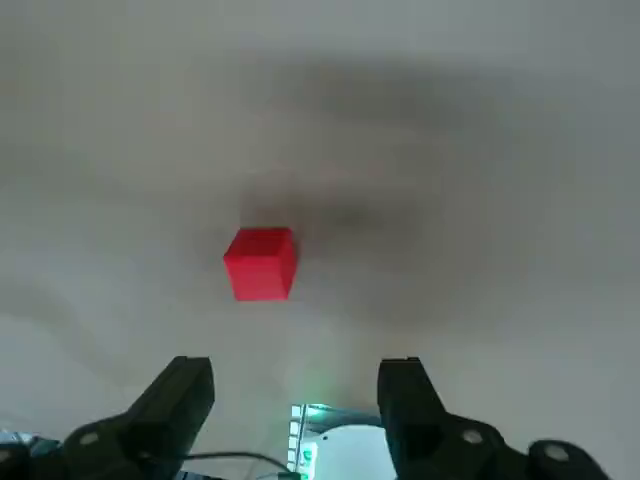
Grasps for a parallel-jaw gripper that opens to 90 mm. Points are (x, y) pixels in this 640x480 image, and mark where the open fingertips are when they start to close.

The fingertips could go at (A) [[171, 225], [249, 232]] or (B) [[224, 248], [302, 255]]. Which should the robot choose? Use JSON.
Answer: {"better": "B", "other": "finger_hits_object"}

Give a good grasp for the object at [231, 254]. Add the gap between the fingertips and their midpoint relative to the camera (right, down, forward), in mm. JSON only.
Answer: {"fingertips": [[233, 230], [295, 285]], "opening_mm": 78, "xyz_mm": [-53, 14, 356]}

